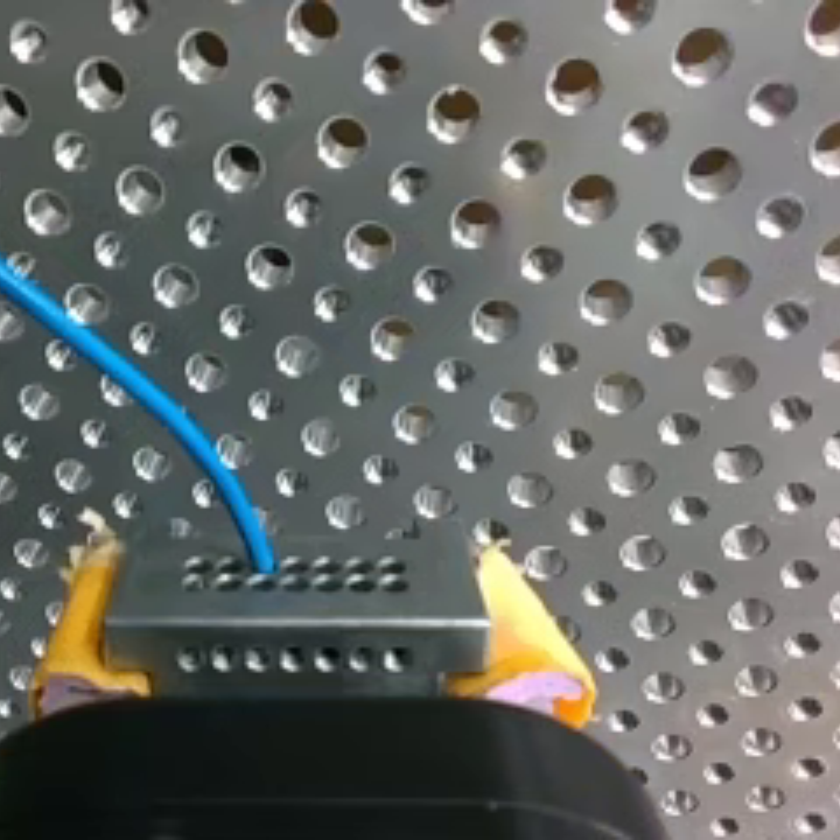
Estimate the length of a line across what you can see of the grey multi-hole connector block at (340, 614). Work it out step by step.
True size ≈ 4.0 cm
Edge pixels: (105, 620), (483, 611)
Size in the image = sqrt((483 - 105)^2 + (620 - 611)^2) = 378 px
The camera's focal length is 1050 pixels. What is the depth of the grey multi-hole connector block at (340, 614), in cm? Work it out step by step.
Distance = focal length * true size / size in the image = 1050 * 4.0 / 378 = 11.1 cm
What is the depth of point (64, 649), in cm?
11.6
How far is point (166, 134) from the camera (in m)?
0.195
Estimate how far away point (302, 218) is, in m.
0.199
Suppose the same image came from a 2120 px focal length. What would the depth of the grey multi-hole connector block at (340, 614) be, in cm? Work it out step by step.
Distance = focal length * true size / size in the image = 2120 * 4.0 / 378 = 22.4 cm
